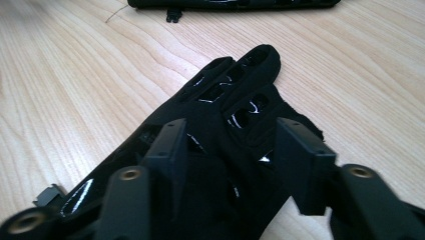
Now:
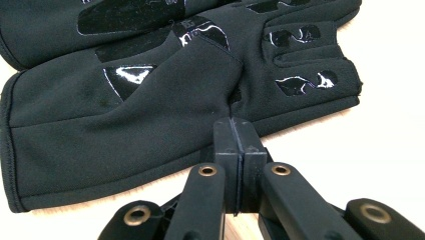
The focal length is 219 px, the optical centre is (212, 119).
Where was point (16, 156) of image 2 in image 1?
out of view
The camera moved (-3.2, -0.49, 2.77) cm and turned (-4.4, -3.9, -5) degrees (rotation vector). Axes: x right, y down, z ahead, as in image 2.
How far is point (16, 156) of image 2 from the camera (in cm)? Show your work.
Match in image 1: out of view, so can't triangulate
Estimated depth ≈ 11.0 cm
